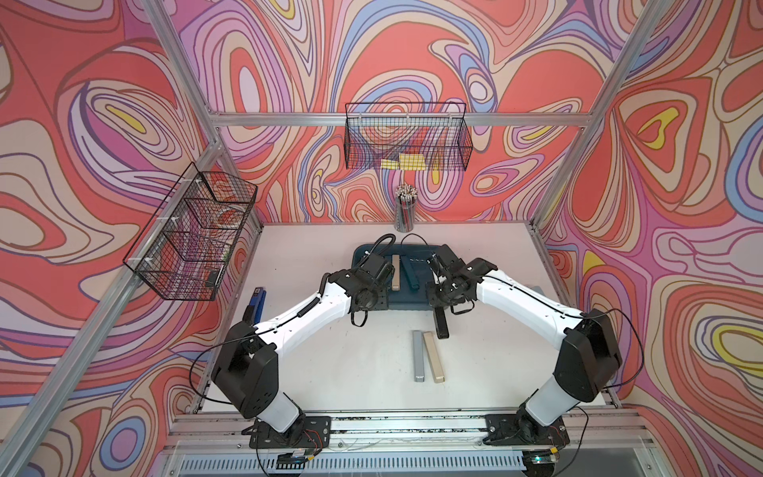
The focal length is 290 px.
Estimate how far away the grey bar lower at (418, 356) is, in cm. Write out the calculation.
True size ≈ 14.5 cm
Edge pixels: (418, 330), (419, 382)
Size in pixels = √((419 - 418)² + (382 - 330)²) = 52 px
Depth = focal length · true size / size in pixels = 290 · 14.5 / 52 = 80.9 cm
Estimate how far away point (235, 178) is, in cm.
84.4
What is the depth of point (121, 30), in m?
0.625
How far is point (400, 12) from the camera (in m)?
0.737
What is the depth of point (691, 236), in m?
0.642
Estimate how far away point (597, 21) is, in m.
0.746
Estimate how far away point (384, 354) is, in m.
0.875
